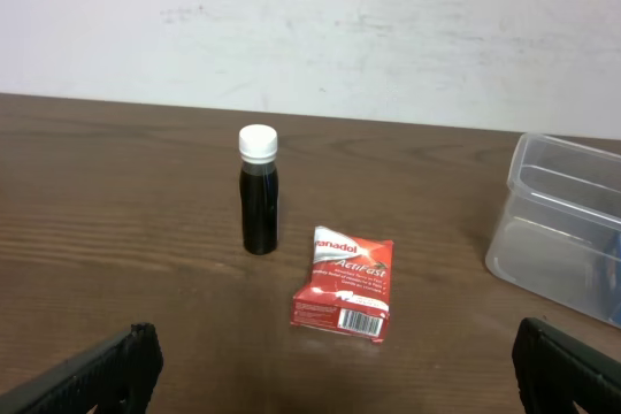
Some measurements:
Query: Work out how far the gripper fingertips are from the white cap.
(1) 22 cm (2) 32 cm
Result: (1) 22 cm
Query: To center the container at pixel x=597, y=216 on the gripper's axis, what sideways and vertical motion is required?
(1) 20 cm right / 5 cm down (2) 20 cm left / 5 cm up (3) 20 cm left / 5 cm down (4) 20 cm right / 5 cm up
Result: (1) 20 cm right / 5 cm down
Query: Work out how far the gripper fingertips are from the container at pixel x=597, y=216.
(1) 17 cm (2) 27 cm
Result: (2) 27 cm
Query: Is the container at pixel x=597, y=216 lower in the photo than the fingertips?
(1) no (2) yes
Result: (1) no
